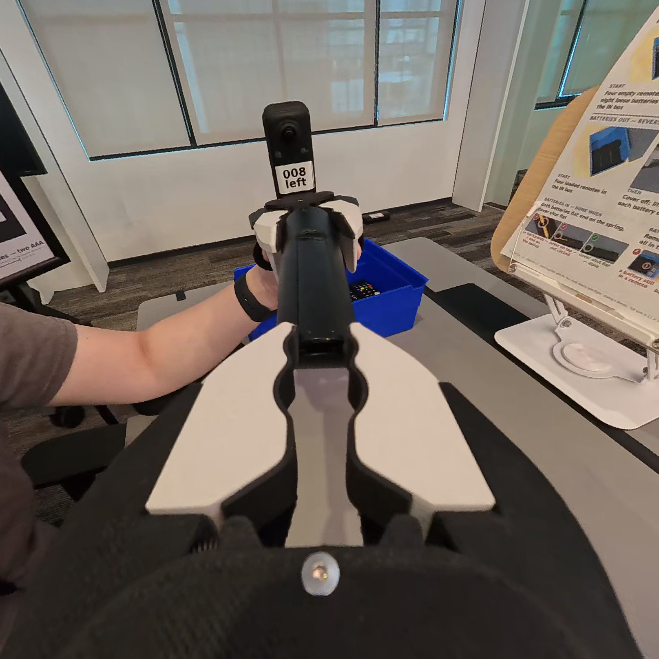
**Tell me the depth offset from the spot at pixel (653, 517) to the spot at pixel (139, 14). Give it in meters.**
The gap is 1.766m.

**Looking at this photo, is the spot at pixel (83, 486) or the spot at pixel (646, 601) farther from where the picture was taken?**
That's the spot at pixel (83, 486).

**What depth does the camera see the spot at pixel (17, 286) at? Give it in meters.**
Around 0.770m.

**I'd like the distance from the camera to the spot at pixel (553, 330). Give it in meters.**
The spot at pixel (553, 330) sits about 0.576m away.

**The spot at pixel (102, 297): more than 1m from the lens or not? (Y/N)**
Y

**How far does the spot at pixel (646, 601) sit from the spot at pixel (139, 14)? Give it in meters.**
That's roughly 3.167m.

